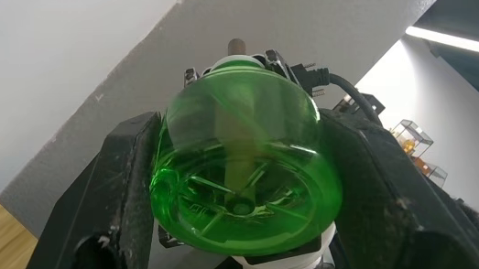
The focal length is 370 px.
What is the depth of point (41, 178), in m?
0.685
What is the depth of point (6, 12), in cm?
23.7
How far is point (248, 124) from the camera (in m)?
0.083
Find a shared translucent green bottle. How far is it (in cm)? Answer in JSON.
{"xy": [244, 184], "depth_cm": 8.3}
